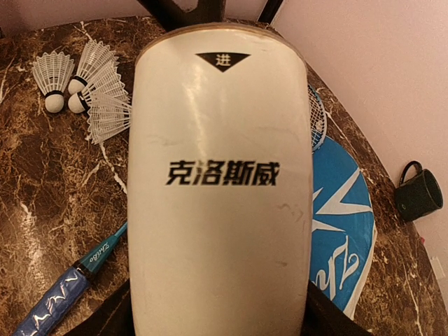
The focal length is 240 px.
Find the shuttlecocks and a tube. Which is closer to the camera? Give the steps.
Shuttlecocks: pixel (86, 89), depth ≈ 26.4 cm
Tube: pixel (220, 189), depth ≈ 5.3 cm
Depths: 5.3 < 26.4
Answer: tube
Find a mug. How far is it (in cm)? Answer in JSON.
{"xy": [418, 192], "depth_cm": 34.9}
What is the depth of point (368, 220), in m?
0.312
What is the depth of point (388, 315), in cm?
27.2
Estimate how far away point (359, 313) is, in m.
0.260
